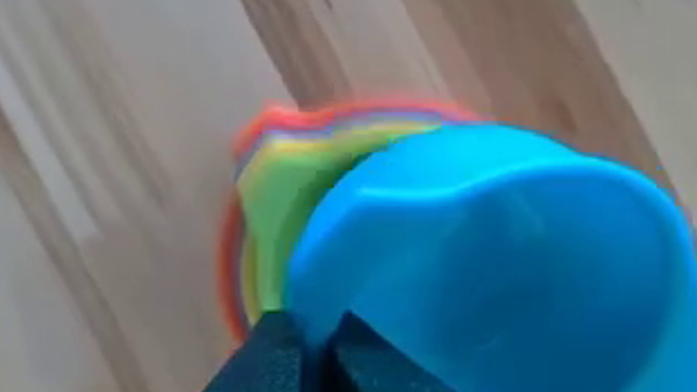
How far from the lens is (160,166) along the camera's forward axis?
0.776 feet

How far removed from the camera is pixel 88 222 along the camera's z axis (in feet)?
0.780

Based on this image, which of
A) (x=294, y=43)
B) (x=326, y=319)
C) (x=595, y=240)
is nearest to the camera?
(x=326, y=319)

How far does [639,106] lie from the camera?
23.5 cm

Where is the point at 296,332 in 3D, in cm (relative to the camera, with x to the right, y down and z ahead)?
(-0.7, 1.8, 9.5)

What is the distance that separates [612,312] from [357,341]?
0.059 metres

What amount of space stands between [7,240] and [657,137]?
0.698 feet

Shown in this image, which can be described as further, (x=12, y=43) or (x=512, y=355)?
(x=12, y=43)

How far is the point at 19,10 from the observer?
0.765 ft

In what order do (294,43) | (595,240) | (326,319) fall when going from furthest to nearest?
(294,43), (595,240), (326,319)

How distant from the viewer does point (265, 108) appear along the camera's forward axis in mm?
235

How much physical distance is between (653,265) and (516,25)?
0.123m

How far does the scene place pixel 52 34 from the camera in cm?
23.4

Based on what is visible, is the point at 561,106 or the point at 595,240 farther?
the point at 561,106

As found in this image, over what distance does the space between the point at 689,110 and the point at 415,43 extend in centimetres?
8.3

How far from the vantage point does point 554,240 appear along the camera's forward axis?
13.1cm

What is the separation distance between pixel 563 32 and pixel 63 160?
0.541 ft

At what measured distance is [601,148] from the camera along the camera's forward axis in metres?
0.236

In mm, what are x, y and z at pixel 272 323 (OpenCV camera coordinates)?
(-10, 17, 97)

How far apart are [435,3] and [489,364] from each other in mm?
133

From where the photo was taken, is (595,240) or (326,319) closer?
(326,319)

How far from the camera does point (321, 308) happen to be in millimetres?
103

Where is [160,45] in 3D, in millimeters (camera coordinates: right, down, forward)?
(-62, -49, 234)
